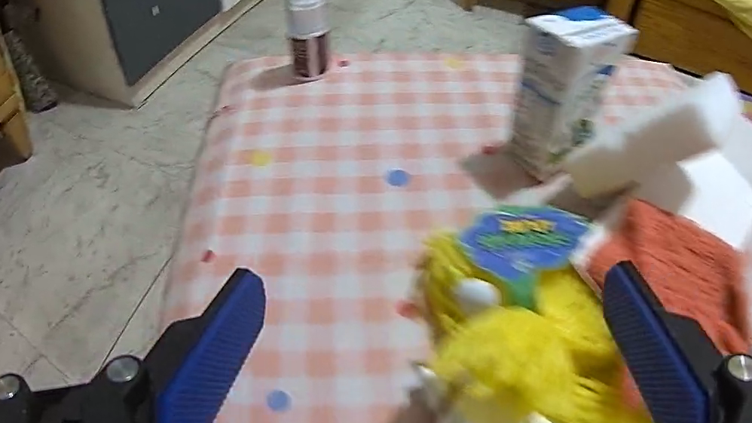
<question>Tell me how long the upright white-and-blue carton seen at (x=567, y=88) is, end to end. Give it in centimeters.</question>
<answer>11.7 cm</answer>
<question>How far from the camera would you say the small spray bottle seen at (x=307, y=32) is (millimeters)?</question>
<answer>352 mm</answer>
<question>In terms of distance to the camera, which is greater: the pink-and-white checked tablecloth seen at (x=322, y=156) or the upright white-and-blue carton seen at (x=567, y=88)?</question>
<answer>the pink-and-white checked tablecloth</answer>
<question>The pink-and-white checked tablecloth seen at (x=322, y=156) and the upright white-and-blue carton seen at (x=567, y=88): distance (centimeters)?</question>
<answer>17.1 cm</answer>
